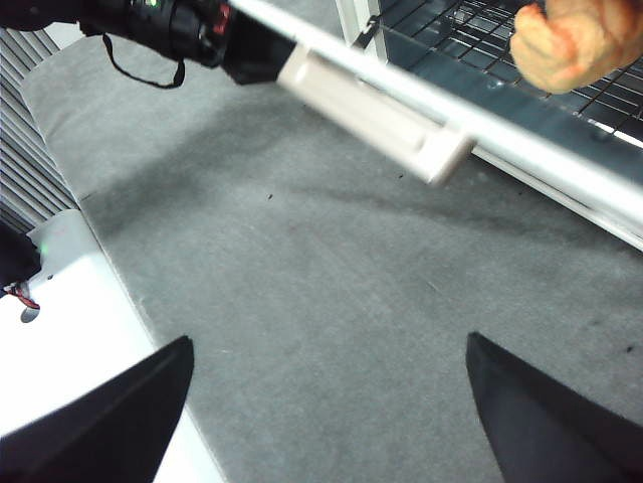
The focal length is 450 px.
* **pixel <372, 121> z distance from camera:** 9.6 in
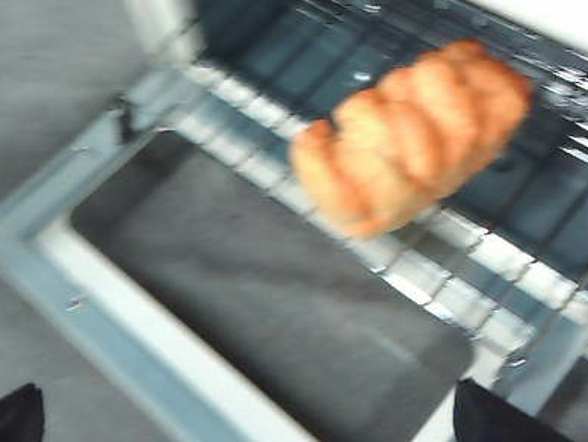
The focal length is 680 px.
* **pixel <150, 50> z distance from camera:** 16.9 in
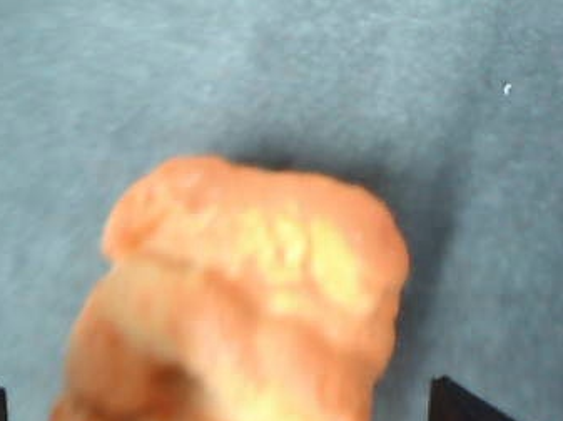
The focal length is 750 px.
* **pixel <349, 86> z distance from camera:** 6.6 in
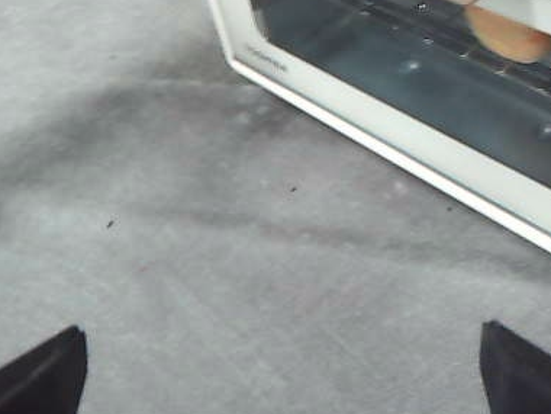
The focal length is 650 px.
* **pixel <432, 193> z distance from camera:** 16.0 in
